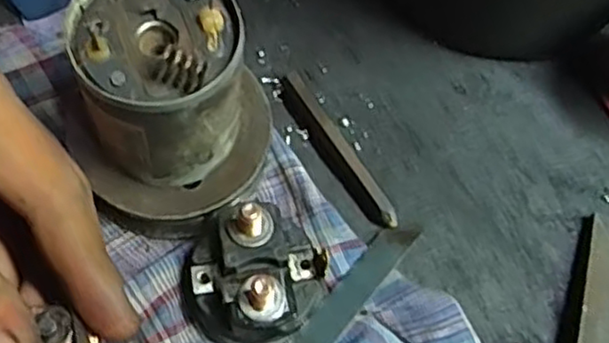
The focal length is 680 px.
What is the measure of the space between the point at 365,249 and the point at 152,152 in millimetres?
86

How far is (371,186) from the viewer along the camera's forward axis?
25.7cm

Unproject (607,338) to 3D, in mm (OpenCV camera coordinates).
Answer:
(101, 56, 231)

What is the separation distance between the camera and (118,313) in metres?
0.193

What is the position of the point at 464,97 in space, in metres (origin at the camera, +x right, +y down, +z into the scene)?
(0.064, -0.029, 0.278)

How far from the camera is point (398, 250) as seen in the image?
0.806ft

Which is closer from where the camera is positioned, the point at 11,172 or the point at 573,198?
the point at 11,172

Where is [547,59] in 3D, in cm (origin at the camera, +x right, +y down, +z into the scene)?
(9.9, -4.5, 28.7)

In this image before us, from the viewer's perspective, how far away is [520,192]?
262mm

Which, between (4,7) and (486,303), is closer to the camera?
(486,303)

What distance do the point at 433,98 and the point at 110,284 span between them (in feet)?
0.494

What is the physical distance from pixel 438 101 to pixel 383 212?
0.056 meters

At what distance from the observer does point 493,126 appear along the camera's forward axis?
0.273 metres

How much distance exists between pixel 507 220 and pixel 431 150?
0.127 ft

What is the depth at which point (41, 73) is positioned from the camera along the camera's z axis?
0.837ft

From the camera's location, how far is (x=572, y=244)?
25.4cm

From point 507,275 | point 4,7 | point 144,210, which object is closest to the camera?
point 144,210

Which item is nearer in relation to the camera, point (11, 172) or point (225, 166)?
point (11, 172)

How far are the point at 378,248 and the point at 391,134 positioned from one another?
0.164 ft

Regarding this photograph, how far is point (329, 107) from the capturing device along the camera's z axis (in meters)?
0.276

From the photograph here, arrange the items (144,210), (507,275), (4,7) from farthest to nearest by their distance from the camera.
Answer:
1. (4,7)
2. (507,275)
3. (144,210)

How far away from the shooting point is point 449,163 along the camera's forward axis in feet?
0.871

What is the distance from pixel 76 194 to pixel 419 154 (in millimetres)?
134
